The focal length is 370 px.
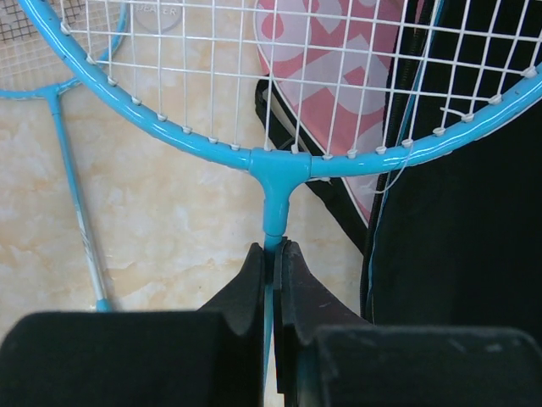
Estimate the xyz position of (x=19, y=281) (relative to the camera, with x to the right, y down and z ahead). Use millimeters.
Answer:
(-231, 71, 336)

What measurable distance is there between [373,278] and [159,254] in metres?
0.20

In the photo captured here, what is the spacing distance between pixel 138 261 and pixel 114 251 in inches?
0.96

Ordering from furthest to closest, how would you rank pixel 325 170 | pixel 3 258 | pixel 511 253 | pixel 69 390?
1. pixel 3 258
2. pixel 511 253
3. pixel 325 170
4. pixel 69 390

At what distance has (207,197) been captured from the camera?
0.35 metres

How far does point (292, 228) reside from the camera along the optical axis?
13.91 inches

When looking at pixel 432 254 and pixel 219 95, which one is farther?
pixel 219 95

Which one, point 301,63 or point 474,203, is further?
point 301,63

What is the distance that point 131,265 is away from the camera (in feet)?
1.12

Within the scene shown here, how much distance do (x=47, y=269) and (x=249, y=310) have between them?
333 mm

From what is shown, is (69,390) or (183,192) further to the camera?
(183,192)

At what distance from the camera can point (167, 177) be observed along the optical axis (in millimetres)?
357

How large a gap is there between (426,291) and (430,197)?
0.264 ft

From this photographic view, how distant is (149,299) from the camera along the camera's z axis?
13.31 inches

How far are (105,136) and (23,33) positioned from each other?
0.14 meters

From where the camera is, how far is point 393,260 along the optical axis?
0.32 metres

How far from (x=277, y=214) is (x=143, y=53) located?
0.32 meters

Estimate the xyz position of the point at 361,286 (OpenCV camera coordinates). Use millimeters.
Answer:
(80, 73, 323)

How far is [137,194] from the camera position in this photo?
1.159 feet

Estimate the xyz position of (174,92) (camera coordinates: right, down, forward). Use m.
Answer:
(-0.098, -0.112, 0.372)

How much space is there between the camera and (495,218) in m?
0.31

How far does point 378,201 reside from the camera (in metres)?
0.32

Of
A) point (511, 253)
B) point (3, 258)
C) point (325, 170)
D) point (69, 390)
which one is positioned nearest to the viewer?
point (69, 390)
